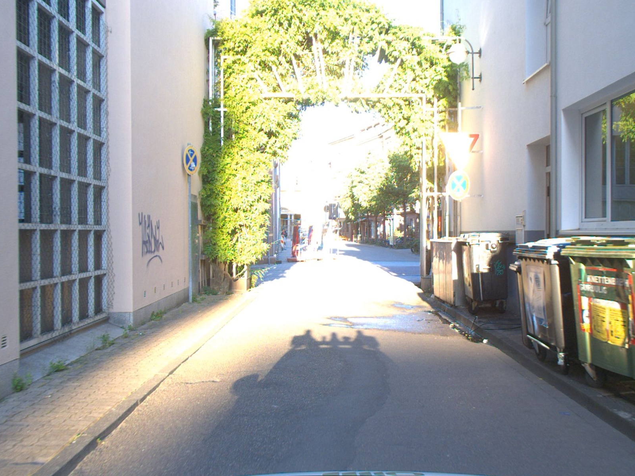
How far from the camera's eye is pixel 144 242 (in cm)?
1011

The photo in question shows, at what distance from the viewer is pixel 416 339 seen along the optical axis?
9.31 metres

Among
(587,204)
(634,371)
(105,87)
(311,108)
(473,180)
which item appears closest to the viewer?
(634,371)

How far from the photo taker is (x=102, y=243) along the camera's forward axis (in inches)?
373

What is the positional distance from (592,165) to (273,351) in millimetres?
4969

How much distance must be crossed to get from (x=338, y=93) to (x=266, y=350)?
8.73m

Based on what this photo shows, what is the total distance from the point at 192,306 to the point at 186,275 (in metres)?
0.72

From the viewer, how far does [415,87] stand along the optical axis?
15593 mm

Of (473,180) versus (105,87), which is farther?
(473,180)

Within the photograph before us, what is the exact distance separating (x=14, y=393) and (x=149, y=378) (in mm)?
1216

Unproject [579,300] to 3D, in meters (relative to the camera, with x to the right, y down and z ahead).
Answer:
(2.49, 0.57, 6.03)

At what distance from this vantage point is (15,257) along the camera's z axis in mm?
6825

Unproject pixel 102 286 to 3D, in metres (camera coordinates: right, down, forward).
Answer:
(-3.12, 0.67, 9.46)

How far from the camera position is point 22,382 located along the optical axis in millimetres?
5852

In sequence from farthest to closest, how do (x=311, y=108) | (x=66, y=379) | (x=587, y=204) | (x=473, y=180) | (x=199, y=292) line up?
1. (x=311, y=108)
2. (x=199, y=292)
3. (x=473, y=180)
4. (x=587, y=204)
5. (x=66, y=379)

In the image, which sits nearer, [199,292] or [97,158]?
[97,158]

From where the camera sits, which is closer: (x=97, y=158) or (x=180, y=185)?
(x=97, y=158)

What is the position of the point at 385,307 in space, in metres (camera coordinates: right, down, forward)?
(1.41, 1.38, 13.29)

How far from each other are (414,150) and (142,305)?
829 centimetres

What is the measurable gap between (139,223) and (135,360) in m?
2.95

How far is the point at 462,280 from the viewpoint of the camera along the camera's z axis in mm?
12165

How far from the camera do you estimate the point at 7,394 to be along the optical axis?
561 centimetres

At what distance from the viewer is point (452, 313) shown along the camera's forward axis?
473 inches
